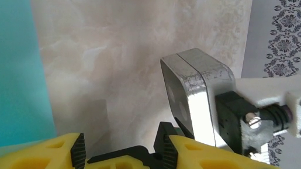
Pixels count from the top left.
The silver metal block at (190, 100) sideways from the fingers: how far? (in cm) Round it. Right by 3 centimetres
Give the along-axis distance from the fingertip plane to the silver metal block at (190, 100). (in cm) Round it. Around 1 centimetre
